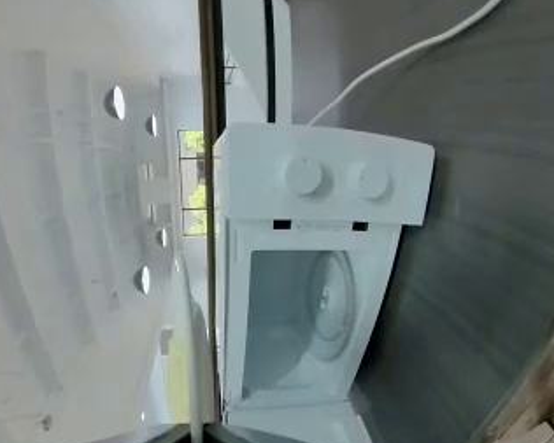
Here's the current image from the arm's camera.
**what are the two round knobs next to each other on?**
they're on the control panel of the white microwave.

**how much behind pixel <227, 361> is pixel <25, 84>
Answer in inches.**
104.3

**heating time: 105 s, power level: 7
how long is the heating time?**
105 s

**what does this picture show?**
a sideways view of a room with a white microwave that has two round knobs, a pale cable near it, and a ceiling with round lights and a window in the background.

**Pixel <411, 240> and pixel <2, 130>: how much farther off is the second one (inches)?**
83.6

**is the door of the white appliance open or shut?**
open

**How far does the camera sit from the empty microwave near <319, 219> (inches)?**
12.8

